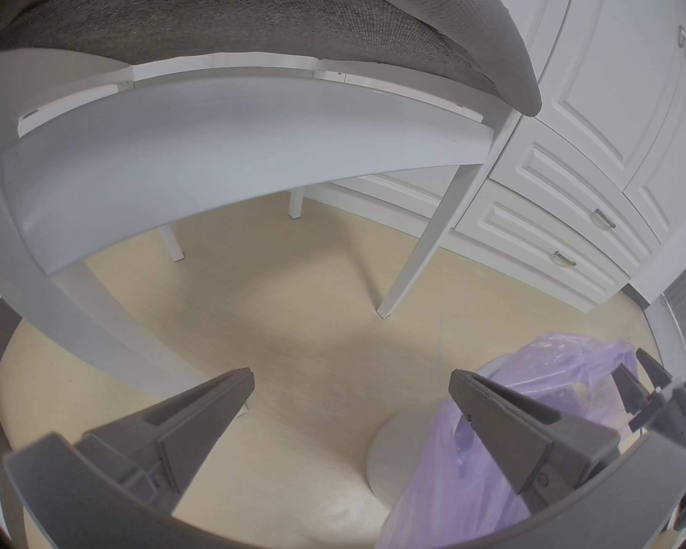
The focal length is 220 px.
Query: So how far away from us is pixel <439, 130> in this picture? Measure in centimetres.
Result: 11.6
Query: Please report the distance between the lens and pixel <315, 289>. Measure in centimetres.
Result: 47.3
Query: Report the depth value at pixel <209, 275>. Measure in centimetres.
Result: 43.8
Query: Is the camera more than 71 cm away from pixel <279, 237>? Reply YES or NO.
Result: NO
